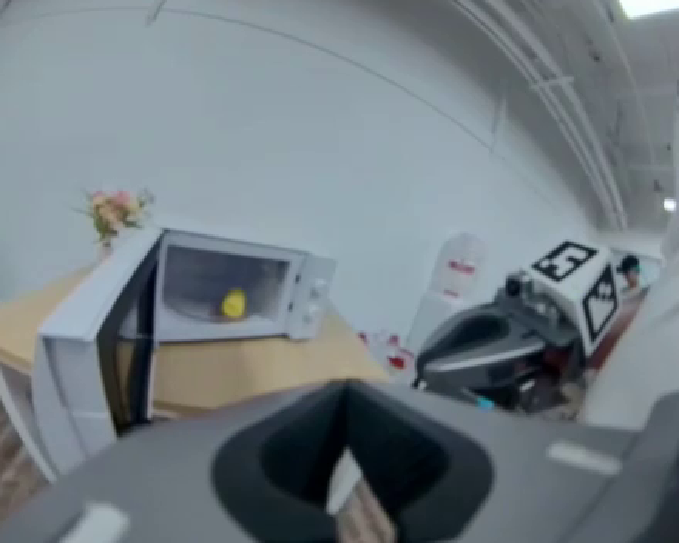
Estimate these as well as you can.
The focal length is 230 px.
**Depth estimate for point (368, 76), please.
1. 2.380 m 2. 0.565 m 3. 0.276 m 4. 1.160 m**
4.

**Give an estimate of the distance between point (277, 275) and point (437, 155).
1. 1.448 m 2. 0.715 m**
1.

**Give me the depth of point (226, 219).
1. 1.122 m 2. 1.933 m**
1.

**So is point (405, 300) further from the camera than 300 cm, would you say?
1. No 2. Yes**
1.

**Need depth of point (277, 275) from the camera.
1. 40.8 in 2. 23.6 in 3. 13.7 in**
2.

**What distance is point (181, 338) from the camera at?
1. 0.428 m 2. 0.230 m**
1.

